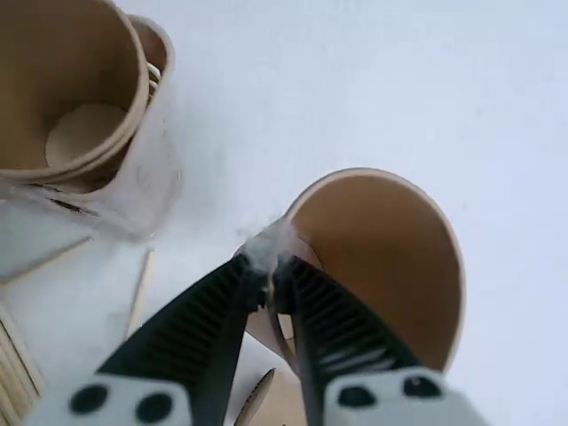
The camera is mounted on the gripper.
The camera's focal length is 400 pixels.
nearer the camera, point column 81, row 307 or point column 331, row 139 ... Point column 81, row 307.
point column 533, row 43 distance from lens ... 37 cm.
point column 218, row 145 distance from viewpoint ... 31 cm.
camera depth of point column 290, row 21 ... 33 cm.
